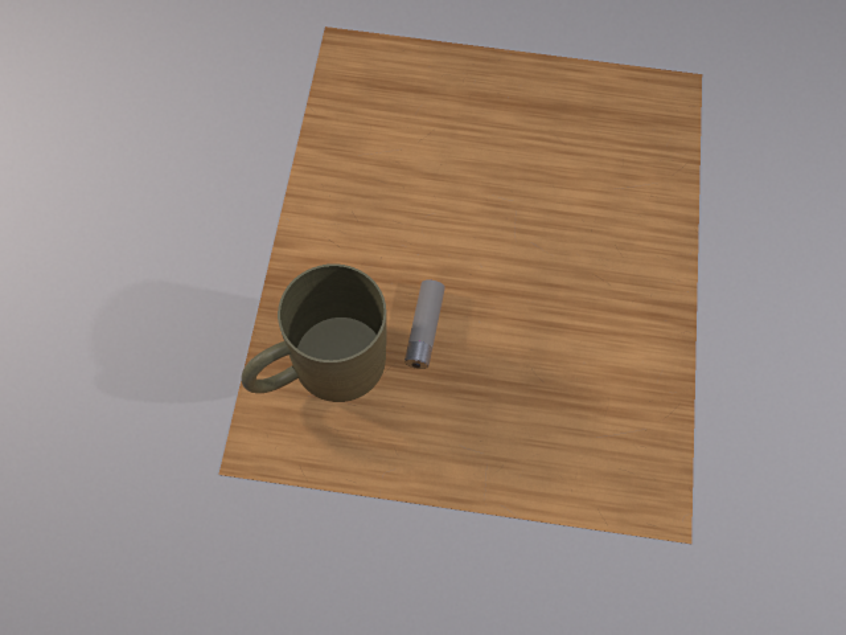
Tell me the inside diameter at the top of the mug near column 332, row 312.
6.8 cm.
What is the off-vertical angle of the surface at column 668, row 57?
90°.
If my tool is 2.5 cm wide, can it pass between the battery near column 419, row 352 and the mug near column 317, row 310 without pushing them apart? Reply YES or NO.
NO.
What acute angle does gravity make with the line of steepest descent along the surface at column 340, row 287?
1°.
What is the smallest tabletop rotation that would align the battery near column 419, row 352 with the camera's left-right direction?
79°.
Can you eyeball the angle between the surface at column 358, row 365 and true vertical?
1°.
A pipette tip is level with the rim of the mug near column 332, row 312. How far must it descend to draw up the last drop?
8.0 cm.
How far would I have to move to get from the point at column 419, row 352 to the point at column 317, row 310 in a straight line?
8.0 cm.
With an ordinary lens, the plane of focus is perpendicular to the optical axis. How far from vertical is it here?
66°.
